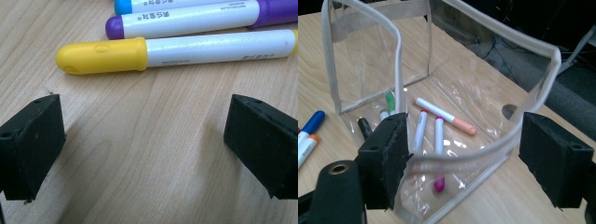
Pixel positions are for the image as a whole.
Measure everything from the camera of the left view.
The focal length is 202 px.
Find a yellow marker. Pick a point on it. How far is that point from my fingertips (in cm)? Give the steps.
Where the fingertips would meet: at (148, 123), depth ~ 11.2 cm
Yellow marker: at (175, 51), depth ~ 10.4 cm
Forward = object depth - fingertip depth = 10.4 - 11.2 = -0.8 cm
Right of the fingertips ~ 1.3 cm
Down from the fingertips ~ -3.8 cm
Distance = sqrt(forward**2 + right**2 + down**2) = sqrt((-0.8)**2 + 1.3**2 + (-3.8)**2) = 4.1 cm
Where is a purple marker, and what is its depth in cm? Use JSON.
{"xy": [213, 19], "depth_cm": 11.5}
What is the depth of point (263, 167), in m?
0.066
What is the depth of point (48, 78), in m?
0.113
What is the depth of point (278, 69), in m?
0.117
